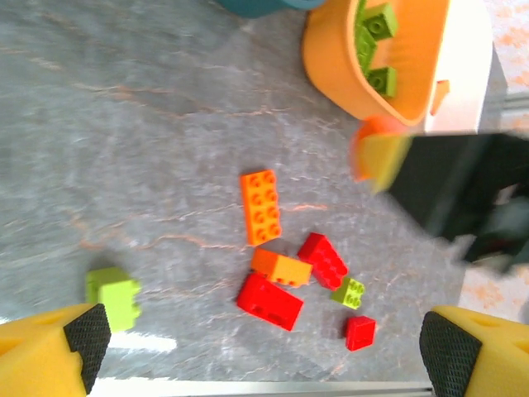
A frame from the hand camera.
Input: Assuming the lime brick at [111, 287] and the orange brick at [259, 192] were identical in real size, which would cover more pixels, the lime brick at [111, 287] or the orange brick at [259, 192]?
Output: The lime brick.
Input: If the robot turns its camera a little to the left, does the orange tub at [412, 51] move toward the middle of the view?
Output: No.
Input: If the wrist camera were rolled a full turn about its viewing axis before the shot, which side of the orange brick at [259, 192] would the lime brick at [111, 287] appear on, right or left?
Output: Left.
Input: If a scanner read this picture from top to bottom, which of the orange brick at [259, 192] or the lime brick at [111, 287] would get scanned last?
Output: The lime brick.
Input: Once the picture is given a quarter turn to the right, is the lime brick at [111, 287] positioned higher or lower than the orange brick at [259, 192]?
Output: Higher.
